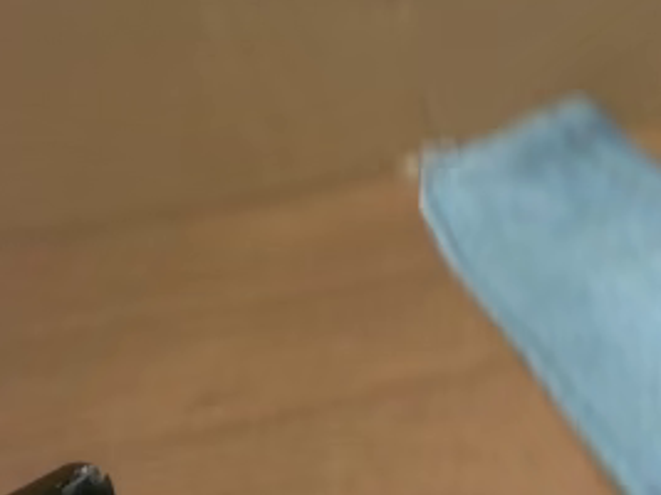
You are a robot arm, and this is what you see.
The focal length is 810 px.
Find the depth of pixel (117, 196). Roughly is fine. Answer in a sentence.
The distance from the camera to pixel (117, 196) is 72 cm.
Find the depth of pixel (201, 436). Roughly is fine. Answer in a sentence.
The distance from the camera to pixel (201, 436) is 43 cm.
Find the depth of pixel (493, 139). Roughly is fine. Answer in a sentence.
The distance from the camera to pixel (493, 139) is 59 cm.
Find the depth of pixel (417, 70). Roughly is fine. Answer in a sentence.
The distance from the camera to pixel (417, 70) is 60 cm.
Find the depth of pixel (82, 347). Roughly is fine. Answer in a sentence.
The distance from the camera to pixel (82, 347) is 56 cm.
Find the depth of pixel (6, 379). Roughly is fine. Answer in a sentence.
The distance from the camera to pixel (6, 379) is 55 cm.
